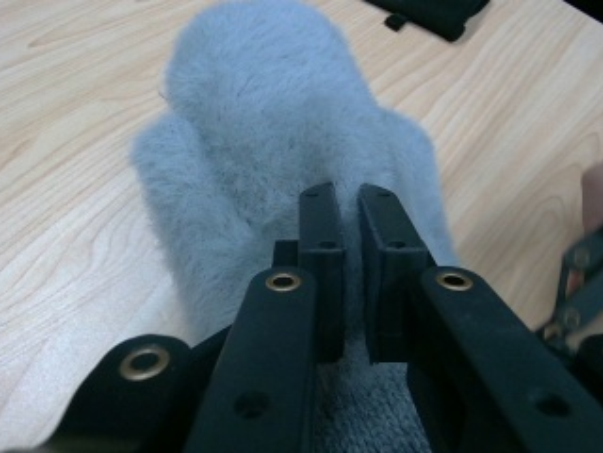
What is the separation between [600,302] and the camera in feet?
0.441

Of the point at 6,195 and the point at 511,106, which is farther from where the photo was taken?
the point at 511,106

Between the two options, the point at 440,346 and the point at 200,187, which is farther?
the point at 200,187

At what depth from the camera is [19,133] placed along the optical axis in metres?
0.222

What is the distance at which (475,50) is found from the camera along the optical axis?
0.311 metres

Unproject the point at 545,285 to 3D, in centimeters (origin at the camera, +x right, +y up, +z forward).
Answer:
(13.4, -3.3, 21.8)

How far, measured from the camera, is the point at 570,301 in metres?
0.139

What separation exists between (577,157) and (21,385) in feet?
1.104

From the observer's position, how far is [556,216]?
24.3 cm

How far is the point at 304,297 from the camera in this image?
73mm

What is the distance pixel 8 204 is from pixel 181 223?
106 mm

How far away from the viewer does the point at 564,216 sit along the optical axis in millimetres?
244

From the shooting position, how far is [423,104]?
274mm

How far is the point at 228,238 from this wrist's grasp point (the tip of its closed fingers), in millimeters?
55

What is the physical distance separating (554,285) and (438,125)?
12.1 cm

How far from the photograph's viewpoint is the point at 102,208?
0.207m

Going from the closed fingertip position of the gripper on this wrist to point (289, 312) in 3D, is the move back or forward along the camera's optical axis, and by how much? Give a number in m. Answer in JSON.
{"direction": "back", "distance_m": 0.043}

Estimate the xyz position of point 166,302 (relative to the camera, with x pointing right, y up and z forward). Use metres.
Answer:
(-0.061, -0.035, 0.188)

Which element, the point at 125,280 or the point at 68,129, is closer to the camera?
the point at 125,280

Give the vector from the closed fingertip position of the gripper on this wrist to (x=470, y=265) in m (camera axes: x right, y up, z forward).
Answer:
(0.078, -0.019, 0.107)

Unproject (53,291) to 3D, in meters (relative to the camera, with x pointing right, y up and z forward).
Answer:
(-0.110, -0.029, 0.185)

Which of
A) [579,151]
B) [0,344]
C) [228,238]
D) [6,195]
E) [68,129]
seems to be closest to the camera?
[228,238]

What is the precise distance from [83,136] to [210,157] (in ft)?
0.337

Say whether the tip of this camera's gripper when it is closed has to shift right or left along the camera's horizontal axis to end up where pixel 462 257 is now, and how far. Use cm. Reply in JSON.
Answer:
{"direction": "right", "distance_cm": 7.4}

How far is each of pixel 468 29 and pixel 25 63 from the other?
0.313 meters

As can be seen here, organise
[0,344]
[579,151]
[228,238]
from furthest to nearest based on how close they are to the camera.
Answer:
[579,151] → [0,344] → [228,238]

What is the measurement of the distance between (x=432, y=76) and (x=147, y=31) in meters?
0.197
